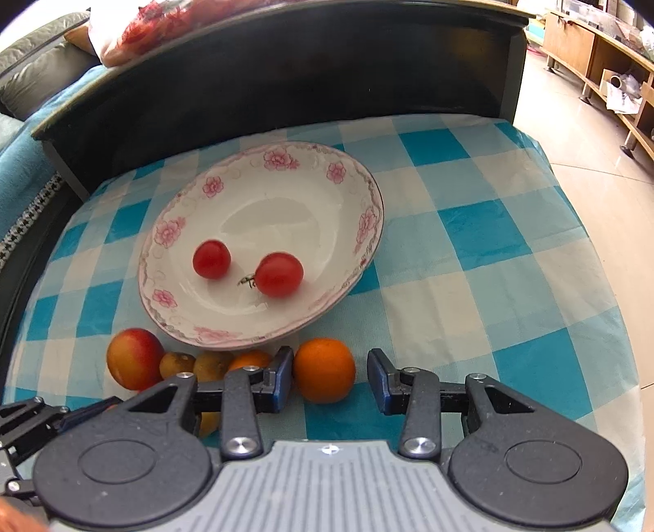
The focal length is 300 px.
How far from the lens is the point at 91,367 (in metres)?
0.194

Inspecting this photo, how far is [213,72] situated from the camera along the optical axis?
0.240 metres

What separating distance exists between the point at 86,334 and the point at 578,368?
0.382 meters

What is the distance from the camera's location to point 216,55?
0.729ft

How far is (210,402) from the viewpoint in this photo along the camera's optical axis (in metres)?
0.086

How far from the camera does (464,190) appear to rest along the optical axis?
0.724 ft

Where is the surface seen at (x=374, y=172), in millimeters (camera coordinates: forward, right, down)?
(251, 38, -97)

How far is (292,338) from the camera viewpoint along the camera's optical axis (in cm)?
18.5

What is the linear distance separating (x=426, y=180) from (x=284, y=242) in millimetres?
128

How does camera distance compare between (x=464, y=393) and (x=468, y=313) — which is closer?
(x=464, y=393)

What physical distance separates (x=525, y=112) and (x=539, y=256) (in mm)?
995

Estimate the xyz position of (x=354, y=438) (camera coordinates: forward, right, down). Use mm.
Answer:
(148, 13, 83)

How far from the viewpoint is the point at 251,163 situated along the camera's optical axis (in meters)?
0.249

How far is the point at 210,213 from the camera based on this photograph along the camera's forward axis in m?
0.245

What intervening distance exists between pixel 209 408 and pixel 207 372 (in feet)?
0.260

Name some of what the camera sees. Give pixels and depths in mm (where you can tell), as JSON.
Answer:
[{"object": "floor", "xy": [581, 123]}, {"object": "plate", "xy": [172, 229], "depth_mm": 229}]

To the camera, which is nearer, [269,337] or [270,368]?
[270,368]

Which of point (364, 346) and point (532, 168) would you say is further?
point (532, 168)
